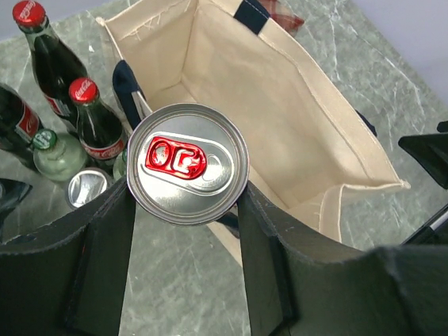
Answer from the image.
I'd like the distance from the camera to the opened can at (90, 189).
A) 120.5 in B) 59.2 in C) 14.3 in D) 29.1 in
C) 14.3 in
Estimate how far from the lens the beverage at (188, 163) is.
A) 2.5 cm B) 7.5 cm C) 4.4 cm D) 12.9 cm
D) 12.9 cm
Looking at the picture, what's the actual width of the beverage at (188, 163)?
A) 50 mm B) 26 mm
A) 50 mm
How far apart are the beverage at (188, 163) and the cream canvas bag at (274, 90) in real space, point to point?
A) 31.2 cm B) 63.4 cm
A) 31.2 cm
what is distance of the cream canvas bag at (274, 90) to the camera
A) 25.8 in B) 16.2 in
B) 16.2 in
